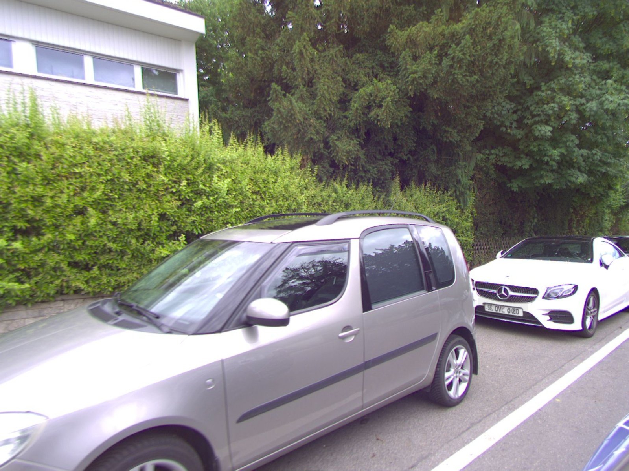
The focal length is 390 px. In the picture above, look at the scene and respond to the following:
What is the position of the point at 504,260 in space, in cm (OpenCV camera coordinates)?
(327, 41, 672)

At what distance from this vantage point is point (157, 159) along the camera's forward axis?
202 inches

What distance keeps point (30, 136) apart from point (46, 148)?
0.20m

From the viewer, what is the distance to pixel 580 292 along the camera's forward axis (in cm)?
538

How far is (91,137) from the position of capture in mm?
4820

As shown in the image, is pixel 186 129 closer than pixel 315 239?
No

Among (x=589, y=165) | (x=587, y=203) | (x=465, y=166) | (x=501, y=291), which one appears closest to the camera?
(x=501, y=291)

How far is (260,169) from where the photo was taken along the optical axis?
20.7ft

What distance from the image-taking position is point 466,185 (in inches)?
405

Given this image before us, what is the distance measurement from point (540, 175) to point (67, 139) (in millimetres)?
10994

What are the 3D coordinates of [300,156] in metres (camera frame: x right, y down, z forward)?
(-0.24, -1.35, 6.86)

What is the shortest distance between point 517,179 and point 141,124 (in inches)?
393

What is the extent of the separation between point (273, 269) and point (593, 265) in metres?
5.05

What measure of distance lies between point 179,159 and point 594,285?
20.7 ft

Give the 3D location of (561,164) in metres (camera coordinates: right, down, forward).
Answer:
(7.13, -1.97, 11.21)

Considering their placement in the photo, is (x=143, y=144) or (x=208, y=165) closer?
(x=143, y=144)

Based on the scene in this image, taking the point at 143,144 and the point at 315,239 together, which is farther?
the point at 143,144

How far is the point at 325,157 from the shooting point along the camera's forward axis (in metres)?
7.48

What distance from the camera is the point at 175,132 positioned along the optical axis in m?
5.86

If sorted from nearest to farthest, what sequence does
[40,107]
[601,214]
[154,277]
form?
[154,277] < [40,107] < [601,214]

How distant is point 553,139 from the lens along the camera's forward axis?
10.2 meters

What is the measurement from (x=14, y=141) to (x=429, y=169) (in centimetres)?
758

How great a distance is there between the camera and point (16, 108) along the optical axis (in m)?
4.59
